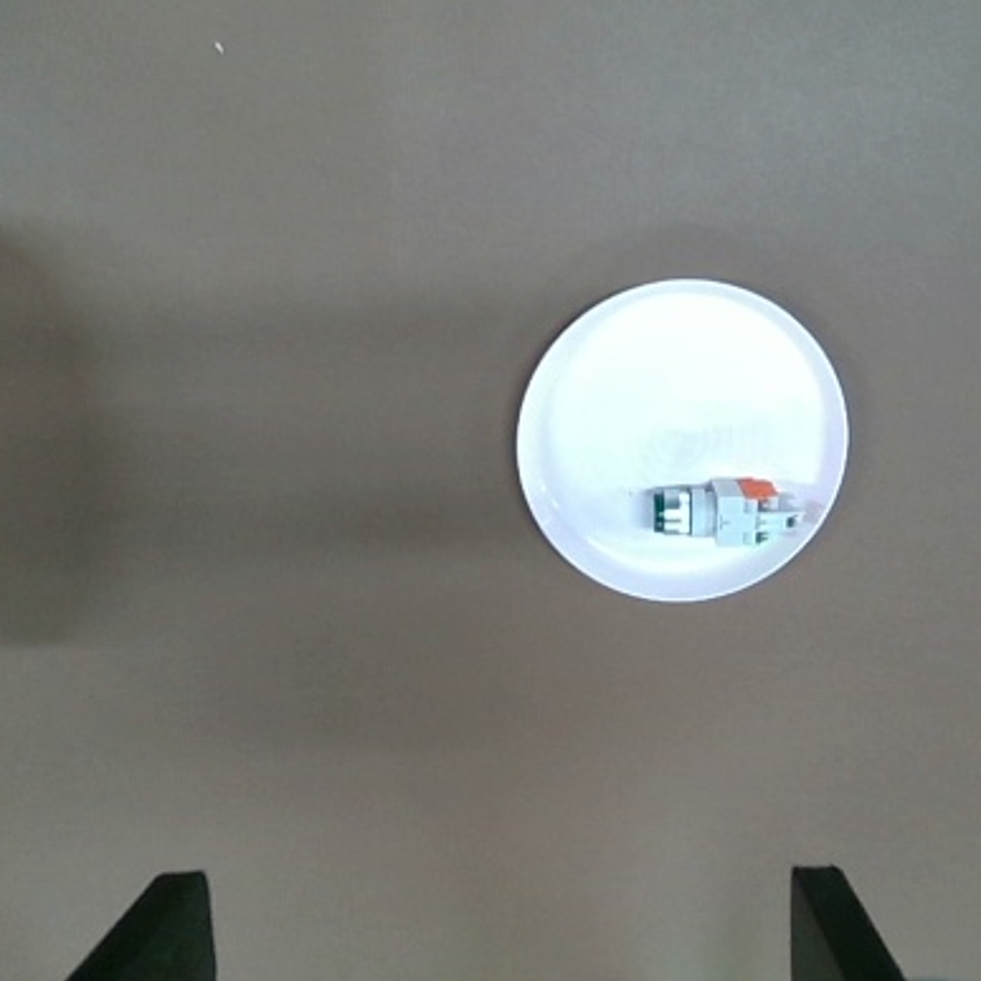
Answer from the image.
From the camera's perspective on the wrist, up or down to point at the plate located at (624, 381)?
up
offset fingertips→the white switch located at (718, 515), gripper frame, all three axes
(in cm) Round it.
10cm to the right / 2cm up / 38cm forward
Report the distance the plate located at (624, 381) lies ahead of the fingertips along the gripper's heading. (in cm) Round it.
about 40cm
